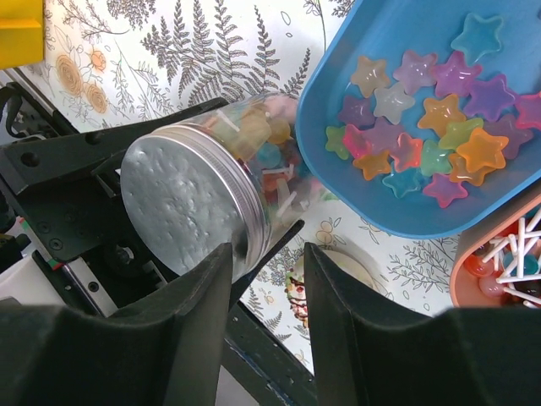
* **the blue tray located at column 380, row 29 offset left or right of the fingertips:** right by 5.6 centimeters
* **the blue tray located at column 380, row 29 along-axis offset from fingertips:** 9.4 centimeters
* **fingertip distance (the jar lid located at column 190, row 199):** 4.3 centimeters
